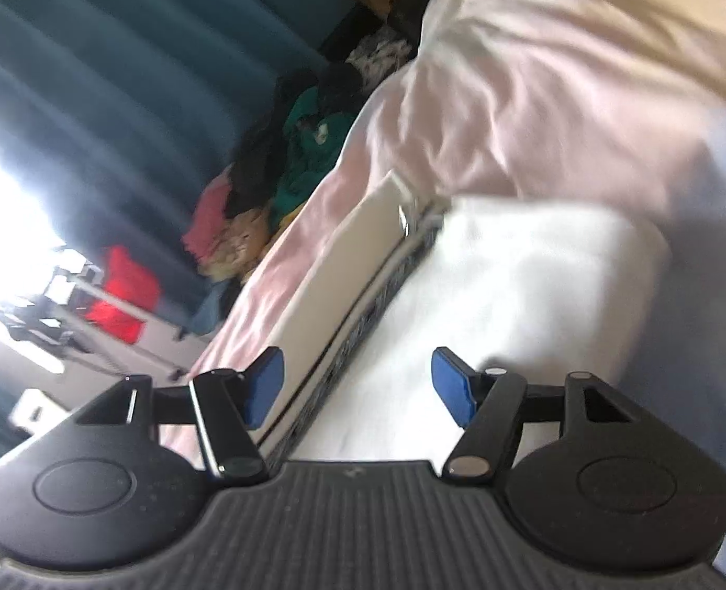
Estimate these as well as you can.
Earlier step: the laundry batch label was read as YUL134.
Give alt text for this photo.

A black gripper with blue pads faces a cream garment lying on pink fabric.

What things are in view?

Cream garment, pink fabric, curtain, clothes pile, gripper

Depth reading at the pink sheet @ (532, 95)? (in cm) Leave out the unit.

25.9

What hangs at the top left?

A blue-grey curtain

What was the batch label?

YUL134

